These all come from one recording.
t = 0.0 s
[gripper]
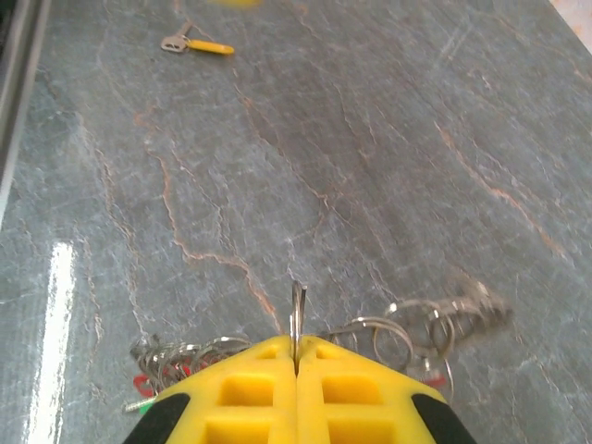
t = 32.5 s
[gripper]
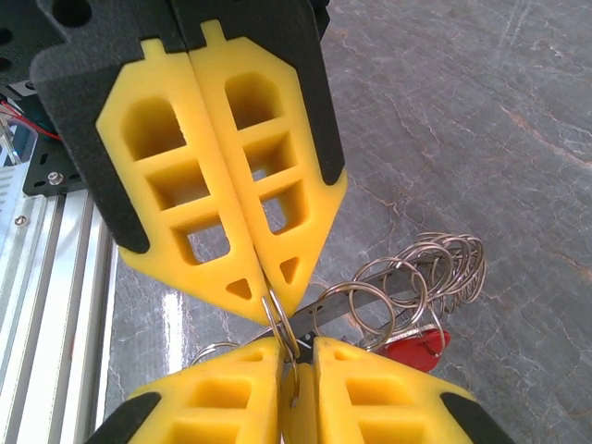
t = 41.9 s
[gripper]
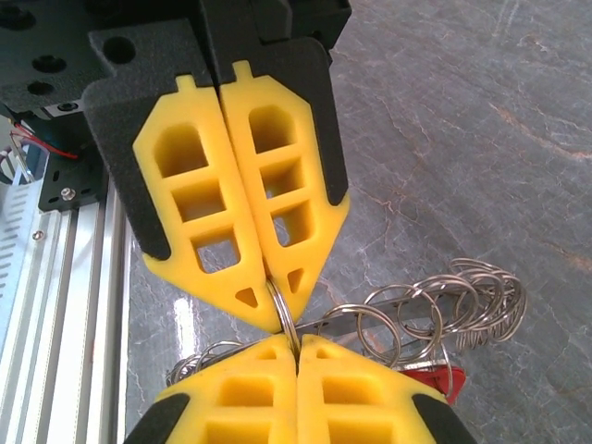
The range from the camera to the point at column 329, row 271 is 29.9 cm.
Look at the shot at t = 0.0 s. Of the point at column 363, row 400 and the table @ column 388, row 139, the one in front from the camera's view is the point at column 363, row 400.
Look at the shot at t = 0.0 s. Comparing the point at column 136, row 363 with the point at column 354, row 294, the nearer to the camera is the point at column 136, row 363.
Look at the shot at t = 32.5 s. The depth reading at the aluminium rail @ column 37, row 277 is 30.6 cm.
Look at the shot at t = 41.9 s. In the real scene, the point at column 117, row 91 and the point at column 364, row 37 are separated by 46.7 cm, point to point.
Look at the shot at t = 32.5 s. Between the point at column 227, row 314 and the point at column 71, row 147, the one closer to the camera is the point at column 71, row 147.
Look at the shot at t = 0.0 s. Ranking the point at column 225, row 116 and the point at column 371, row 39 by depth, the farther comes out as the point at column 371, row 39.
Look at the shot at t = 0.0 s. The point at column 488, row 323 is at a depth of 28.7 cm.
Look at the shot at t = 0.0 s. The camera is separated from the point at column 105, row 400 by 21.5 cm.
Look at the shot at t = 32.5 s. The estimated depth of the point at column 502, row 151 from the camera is 33.2 cm.
